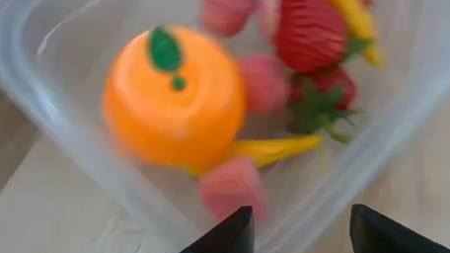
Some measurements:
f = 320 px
[request] To bring the green leaf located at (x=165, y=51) and the gripper together by moving only the green leaf, which way should it go in the camera view: left or right?
[reply] right
[request] The red strawberry located at (x=312, y=32) is not as close as the green leaf to which side edge of the photo, right or left?
[reply] left
[request] Which side edge of the image is the small pink bumpy toy fruit located at (x=231, y=185) not nearer to than the red strawberry located at (x=312, y=32), right or left?
[reply] right
